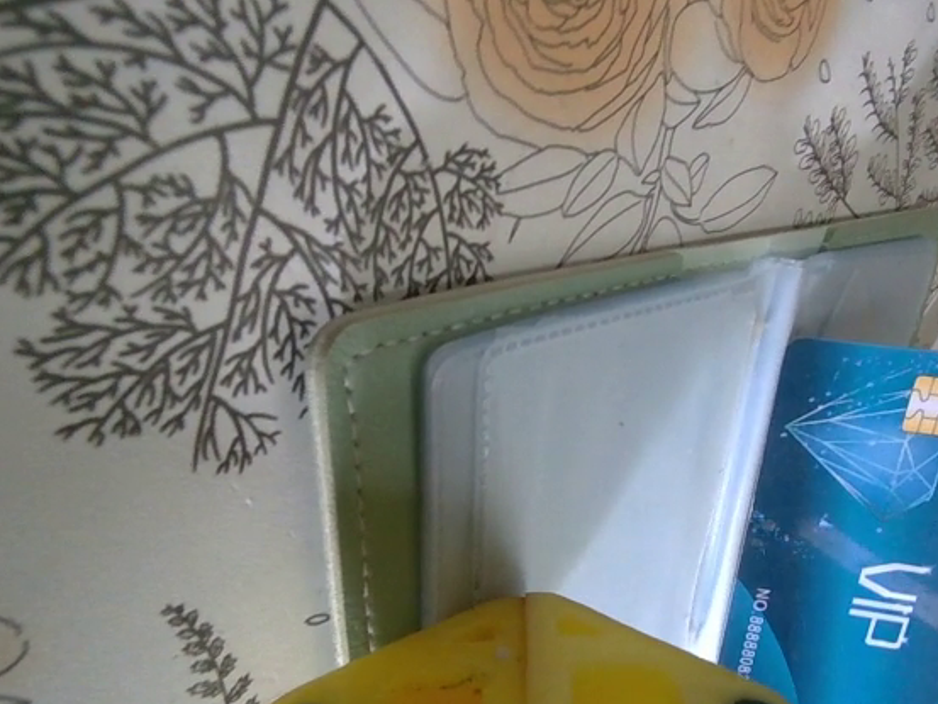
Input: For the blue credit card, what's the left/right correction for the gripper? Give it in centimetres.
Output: 7 centimetres to the right.
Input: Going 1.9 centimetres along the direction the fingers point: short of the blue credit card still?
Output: Yes
